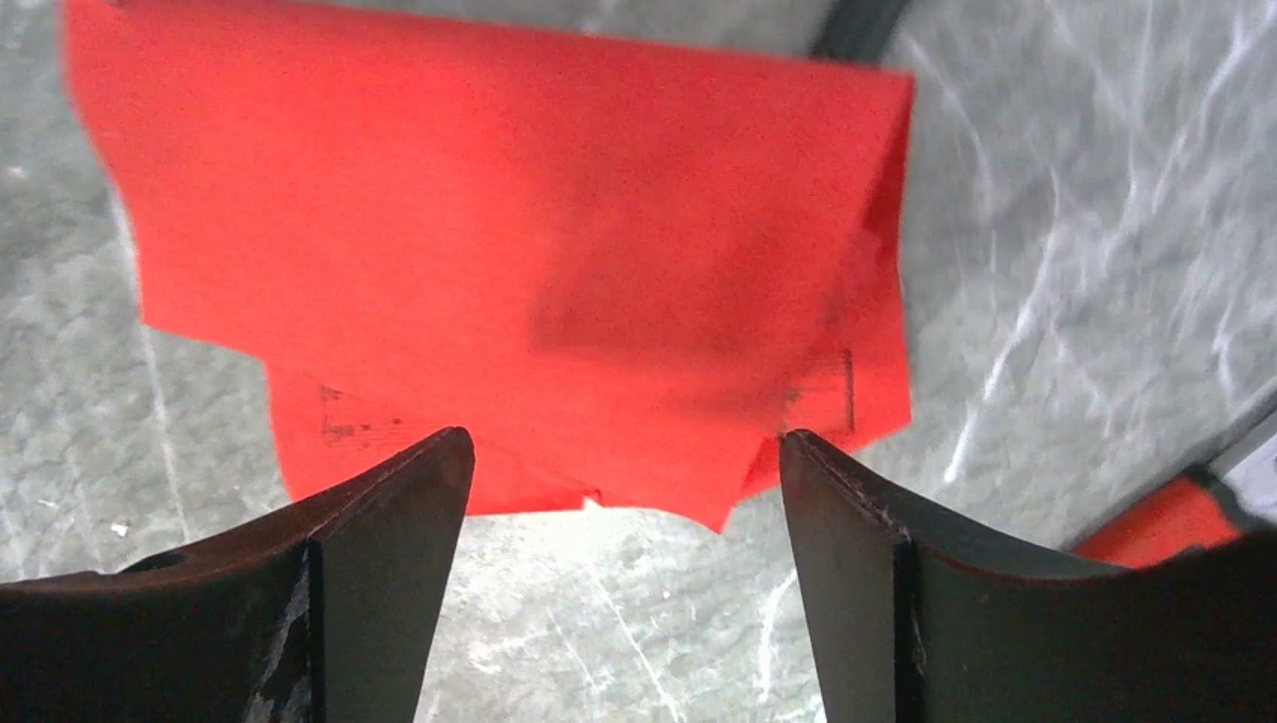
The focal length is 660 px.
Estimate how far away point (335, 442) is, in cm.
22.7
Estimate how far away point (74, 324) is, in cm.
22.7
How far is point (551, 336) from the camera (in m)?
0.199
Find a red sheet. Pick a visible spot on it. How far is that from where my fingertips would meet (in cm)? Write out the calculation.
Where the fingertips would meet: pixel (625, 440), depth ≈ 14.9 cm
Red sheet: pixel (533, 234), depth ≈ 18.9 cm
Forward = object depth - fingertip depth = 18.9 - 14.9 = 4.0 cm
Right of the fingertips ≈ -2.8 cm
Down from the fingertips ≈ -5.5 cm
Total distance = √(forward² + right² + down²) = √(4.0² + (-2.8)² + (-5.5)²) = 7.4 cm
